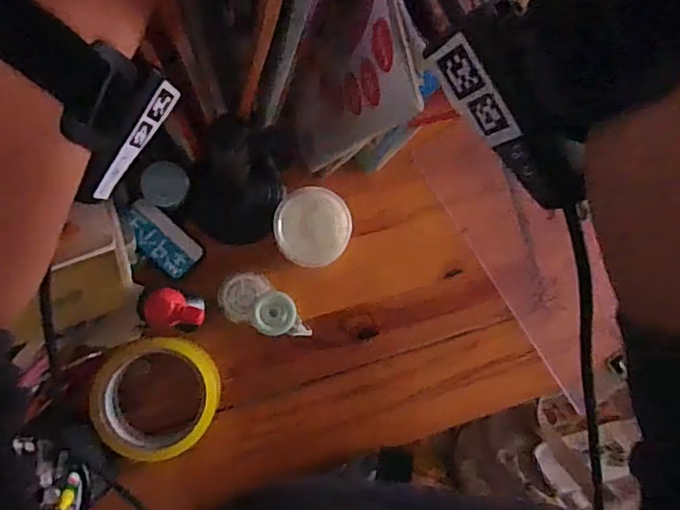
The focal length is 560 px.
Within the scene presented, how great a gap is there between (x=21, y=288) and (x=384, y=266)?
0.380 metres

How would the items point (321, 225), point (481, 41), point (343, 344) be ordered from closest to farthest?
point (481, 41) < point (321, 225) < point (343, 344)

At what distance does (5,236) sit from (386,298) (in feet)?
1.266

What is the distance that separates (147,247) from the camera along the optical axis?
1.673 feet

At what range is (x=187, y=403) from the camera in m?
0.513

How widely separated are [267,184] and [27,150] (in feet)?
1.045

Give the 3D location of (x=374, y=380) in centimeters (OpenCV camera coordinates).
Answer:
(3.4, 12.1, 54.2)

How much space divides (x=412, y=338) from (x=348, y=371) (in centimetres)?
7.1

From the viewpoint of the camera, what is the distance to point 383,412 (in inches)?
21.47

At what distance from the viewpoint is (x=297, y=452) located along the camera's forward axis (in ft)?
1.724

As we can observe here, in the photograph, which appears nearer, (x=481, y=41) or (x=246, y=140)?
(x=481, y=41)

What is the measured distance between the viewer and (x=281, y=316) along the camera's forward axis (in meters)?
0.507

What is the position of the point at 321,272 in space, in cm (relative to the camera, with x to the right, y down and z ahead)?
(-1.8, 1.7, 54.1)

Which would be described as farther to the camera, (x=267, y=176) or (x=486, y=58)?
(x=267, y=176)

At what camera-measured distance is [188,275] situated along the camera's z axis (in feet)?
1.699

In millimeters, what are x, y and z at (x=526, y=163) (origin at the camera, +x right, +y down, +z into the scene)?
(61, -30, 182)

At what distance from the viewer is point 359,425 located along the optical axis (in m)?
0.541

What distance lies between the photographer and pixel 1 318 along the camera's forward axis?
0.196 m

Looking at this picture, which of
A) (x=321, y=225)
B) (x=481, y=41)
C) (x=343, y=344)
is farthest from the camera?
(x=343, y=344)

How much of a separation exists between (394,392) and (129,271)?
26.8cm

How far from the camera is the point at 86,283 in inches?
17.74

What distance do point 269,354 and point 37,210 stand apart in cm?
33.3

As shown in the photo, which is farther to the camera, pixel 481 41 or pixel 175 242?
pixel 175 242
